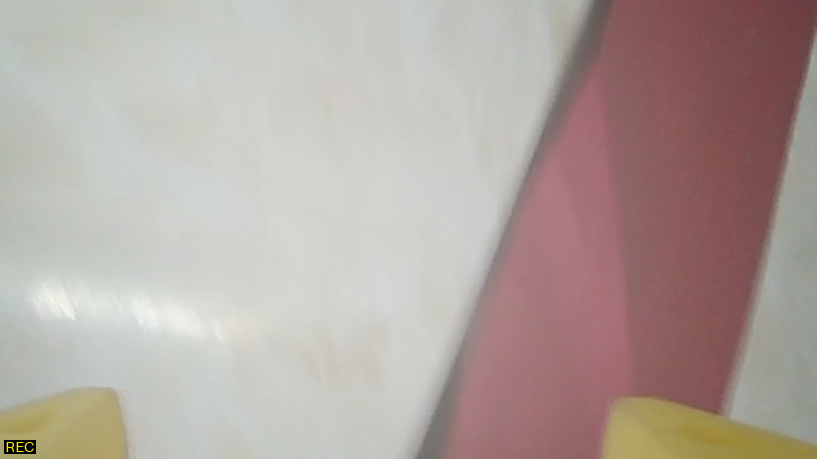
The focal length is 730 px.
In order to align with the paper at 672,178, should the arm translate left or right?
right
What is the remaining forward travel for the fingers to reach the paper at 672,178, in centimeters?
32.6 cm
